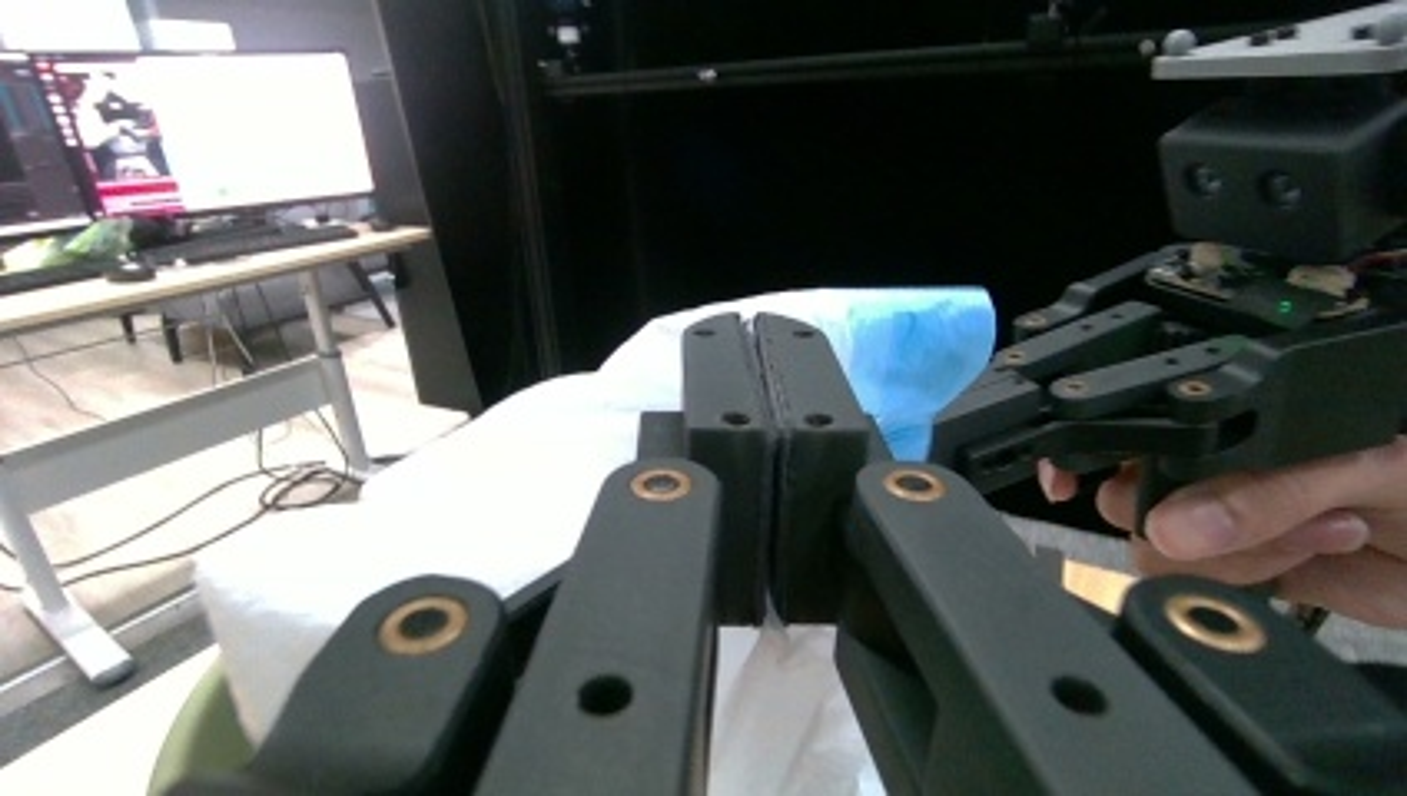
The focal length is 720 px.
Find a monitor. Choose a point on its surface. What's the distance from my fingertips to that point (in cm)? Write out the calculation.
Where the fingertips would meet: at (734, 366), depth ≈ 10.8 cm
Monitor: at (214, 134), depth ≈ 163.3 cm
Ahead = object depth − fingertip depth = 163.3 − 10.8 = 152.5 cm
Right of the fingertips ≈ -112.3 cm
Down from the fingertips ≈ -59.9 cm
Straight-line distance = √(ahead² + right² + down²) = √(152.5² + (-112.3)² + (-59.9)²) = 198.6 cm
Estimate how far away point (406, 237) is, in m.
1.695
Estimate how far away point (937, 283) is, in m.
1.275
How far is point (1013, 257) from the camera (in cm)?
118.2
